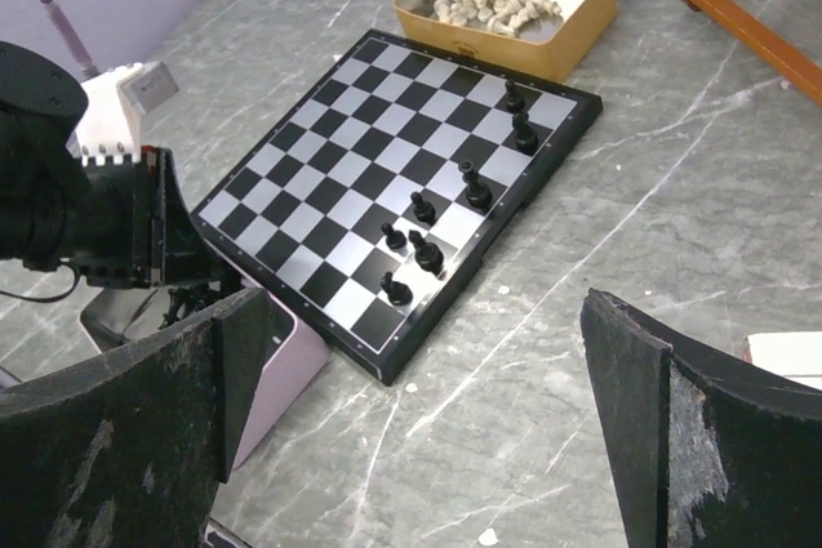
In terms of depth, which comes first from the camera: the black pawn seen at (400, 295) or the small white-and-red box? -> The small white-and-red box
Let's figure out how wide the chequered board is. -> About 275 mm
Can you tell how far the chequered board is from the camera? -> About 512 mm
